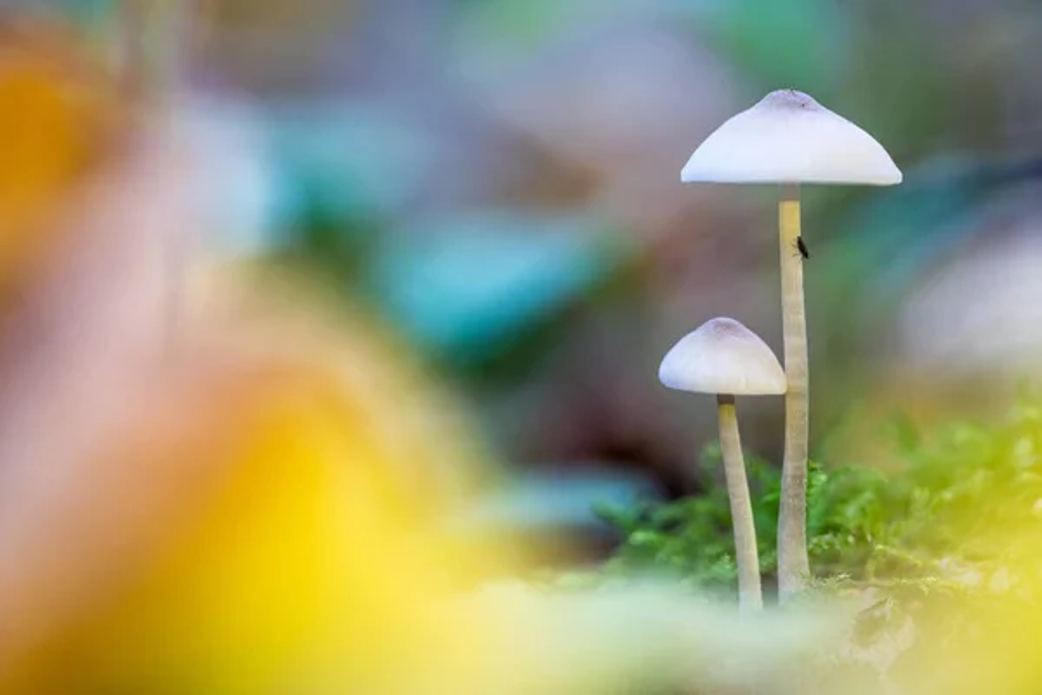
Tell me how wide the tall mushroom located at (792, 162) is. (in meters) ~0.024 meters
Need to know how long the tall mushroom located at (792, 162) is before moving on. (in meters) ~0.056 meters
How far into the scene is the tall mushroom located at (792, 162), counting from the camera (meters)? ~0.195 meters
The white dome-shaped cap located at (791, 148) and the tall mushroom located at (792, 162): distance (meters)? ~0.002 meters
